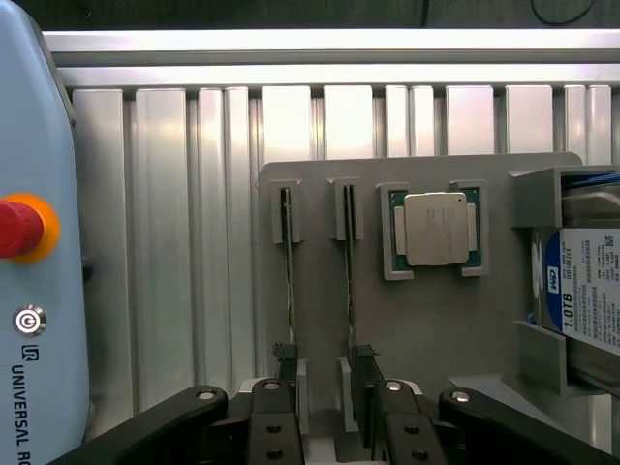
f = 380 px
Between the spot at pixel (37,208) and the spot at pixel (304,38), the one that comes first in depth is the spot at pixel (37,208).
